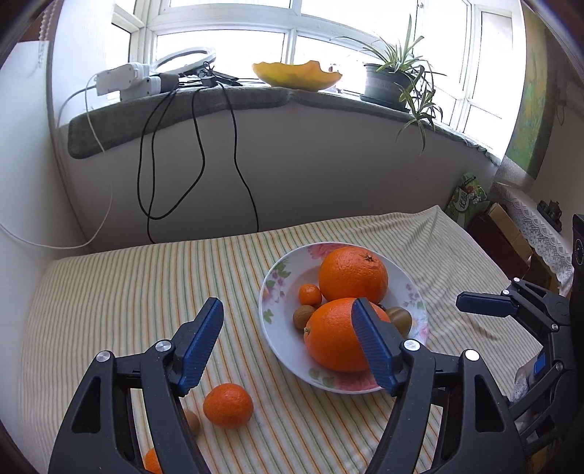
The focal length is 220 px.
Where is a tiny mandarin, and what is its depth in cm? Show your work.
Location: (310, 294)
Edges: (298, 293), (322, 296)
Apparent span = √((322 - 298)² + (296 - 293)²) = 24 px
Actual span ≈ 2.4 cm
Depth = focal length × actual span / apparent span = 220 × 2.4 / 24 = 22.0 cm
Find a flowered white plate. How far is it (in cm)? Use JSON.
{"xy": [270, 292], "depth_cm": 21.1}
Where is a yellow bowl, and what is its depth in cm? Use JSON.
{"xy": [298, 75], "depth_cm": 31.8}
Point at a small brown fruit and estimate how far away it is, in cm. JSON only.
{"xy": [192, 421], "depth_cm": 11.9}
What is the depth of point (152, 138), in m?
0.288
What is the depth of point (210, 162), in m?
0.362
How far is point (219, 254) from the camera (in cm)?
27.9
